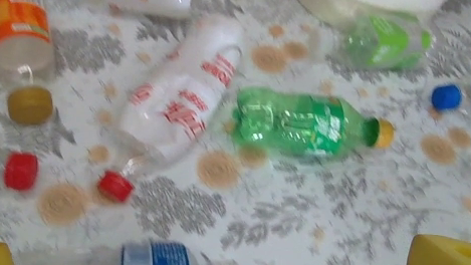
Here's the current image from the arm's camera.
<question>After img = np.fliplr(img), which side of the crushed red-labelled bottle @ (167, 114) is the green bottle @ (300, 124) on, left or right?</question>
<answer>Left.</answer>
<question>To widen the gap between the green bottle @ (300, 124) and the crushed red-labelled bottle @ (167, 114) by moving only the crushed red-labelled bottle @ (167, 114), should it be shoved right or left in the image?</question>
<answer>Left.</answer>
